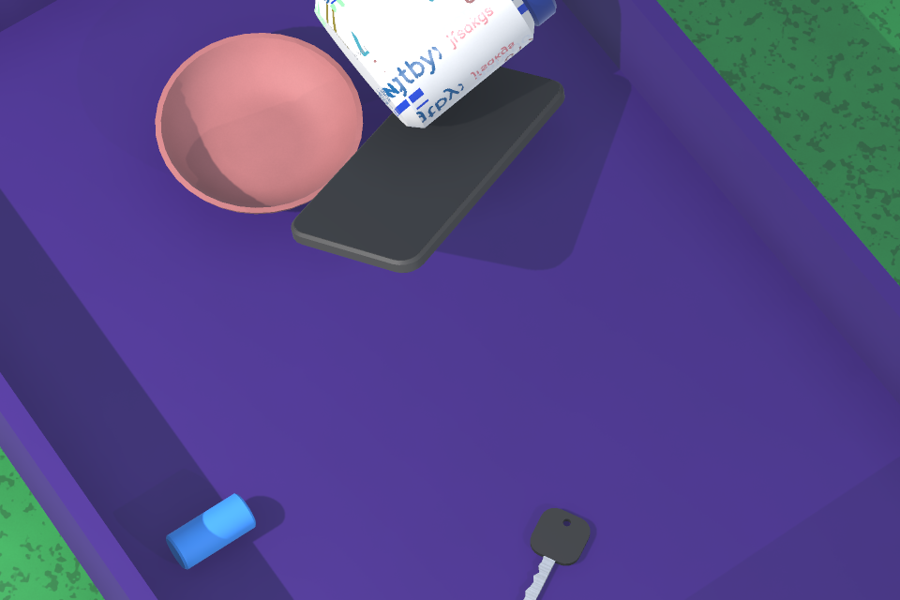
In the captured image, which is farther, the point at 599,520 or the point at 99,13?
the point at 99,13

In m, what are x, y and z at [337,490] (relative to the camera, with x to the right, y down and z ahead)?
(-0.056, 0.096, 1.478)

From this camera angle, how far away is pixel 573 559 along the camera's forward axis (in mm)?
1461

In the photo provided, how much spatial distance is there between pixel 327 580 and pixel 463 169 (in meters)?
0.222

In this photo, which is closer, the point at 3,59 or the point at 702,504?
the point at 702,504

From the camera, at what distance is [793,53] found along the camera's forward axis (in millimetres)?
1601

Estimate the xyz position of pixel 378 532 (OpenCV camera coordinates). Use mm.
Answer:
(-36, 116, 1469)

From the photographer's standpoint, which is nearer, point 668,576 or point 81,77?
point 668,576

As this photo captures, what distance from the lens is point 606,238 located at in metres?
1.545

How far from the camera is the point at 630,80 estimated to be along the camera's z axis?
5.203ft

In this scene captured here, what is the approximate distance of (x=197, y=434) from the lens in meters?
1.491

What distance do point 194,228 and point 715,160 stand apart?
0.903ft

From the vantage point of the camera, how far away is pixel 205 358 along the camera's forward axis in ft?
4.954

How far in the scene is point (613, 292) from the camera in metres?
1.531

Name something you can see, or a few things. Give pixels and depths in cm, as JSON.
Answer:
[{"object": "bowl", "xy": [258, 122], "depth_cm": 156.8}, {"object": "phone", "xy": [426, 173], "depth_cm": 150.9}]

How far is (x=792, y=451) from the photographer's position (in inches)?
58.75

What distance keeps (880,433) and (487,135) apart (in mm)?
253

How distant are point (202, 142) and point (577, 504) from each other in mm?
282
